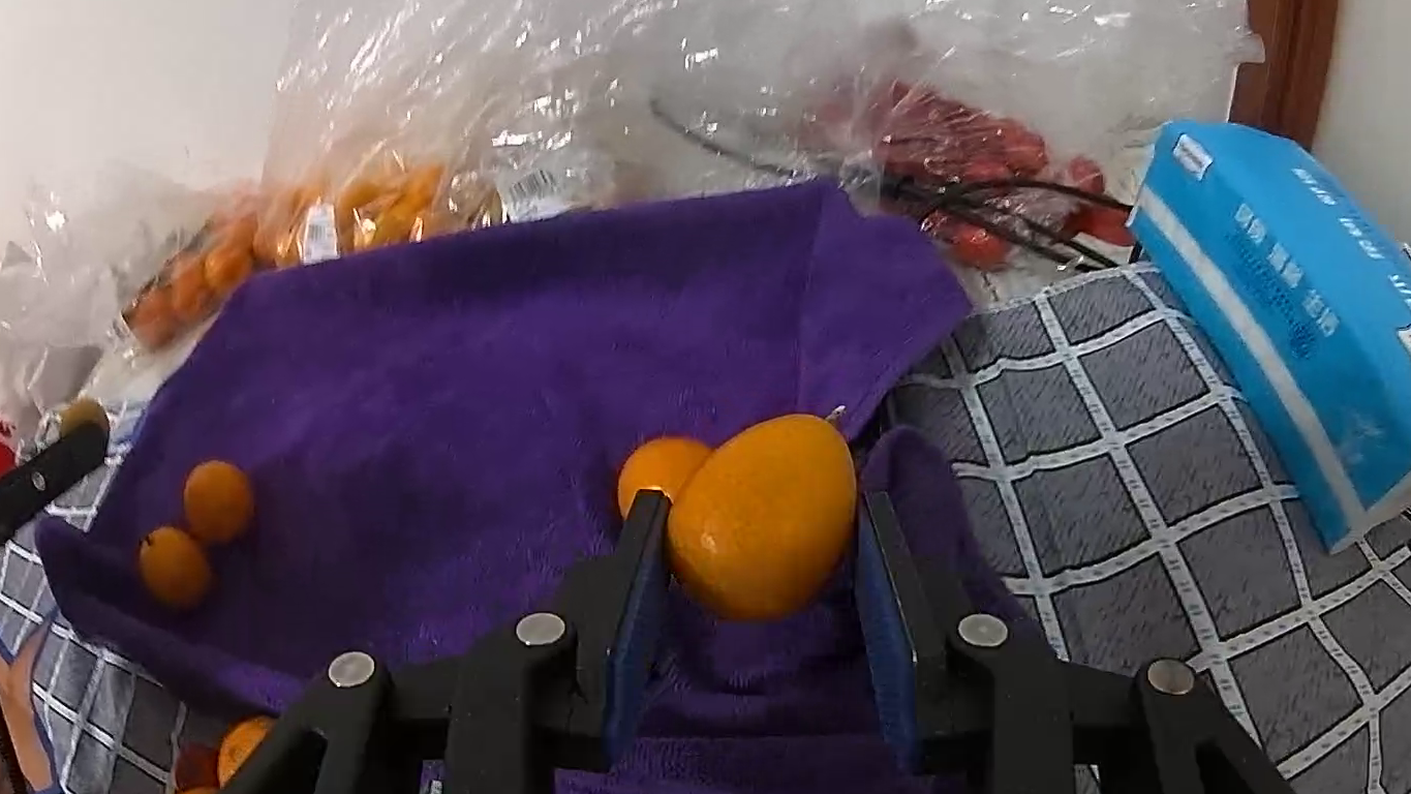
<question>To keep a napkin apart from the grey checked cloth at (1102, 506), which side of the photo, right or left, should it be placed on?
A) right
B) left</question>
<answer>B) left</answer>
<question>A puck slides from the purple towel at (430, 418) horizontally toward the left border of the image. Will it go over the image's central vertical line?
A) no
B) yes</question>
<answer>A) no</answer>
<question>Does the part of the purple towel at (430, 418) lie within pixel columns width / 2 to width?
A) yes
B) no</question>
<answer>B) no</answer>
